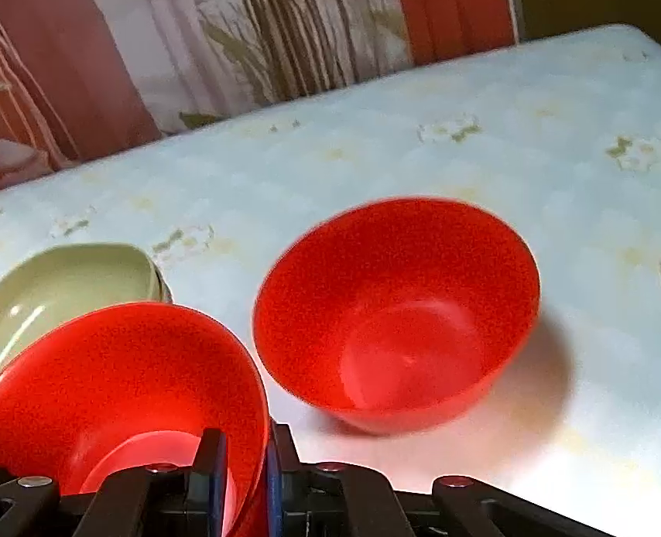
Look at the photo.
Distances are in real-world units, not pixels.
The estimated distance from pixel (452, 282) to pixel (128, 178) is 32.5 centimeters.
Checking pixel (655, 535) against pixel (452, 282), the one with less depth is pixel (655, 535).
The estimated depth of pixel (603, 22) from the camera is 51.7 centimeters.
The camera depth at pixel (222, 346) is 16.1 centimeters.
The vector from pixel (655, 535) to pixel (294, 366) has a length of 16.4 centimeters.
